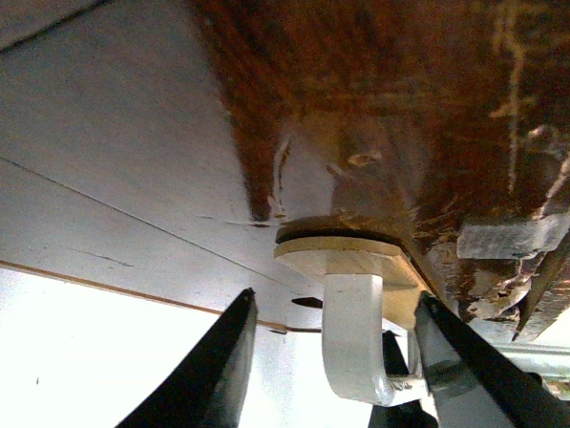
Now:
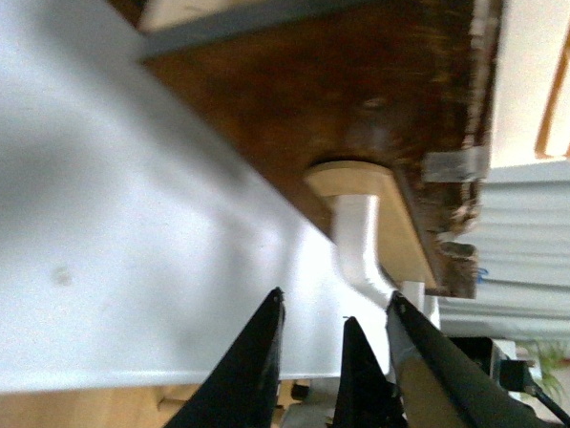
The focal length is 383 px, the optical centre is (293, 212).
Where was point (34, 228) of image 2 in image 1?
out of view
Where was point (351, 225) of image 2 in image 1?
moved
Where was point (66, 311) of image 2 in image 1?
out of view
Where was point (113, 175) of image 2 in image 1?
out of view
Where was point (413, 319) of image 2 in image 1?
on the gripper
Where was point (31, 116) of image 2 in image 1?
out of view
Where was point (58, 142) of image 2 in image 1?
out of view
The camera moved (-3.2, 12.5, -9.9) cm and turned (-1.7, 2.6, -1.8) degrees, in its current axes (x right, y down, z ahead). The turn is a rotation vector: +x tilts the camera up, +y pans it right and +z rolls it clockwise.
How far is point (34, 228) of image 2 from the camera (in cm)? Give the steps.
Same point in image 1: out of view, so can't triangulate
Depth ~ 17.4 cm
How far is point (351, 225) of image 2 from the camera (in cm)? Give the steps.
Same point in image 1: it moved, so can't triangulate
Depth ~ 13.6 cm
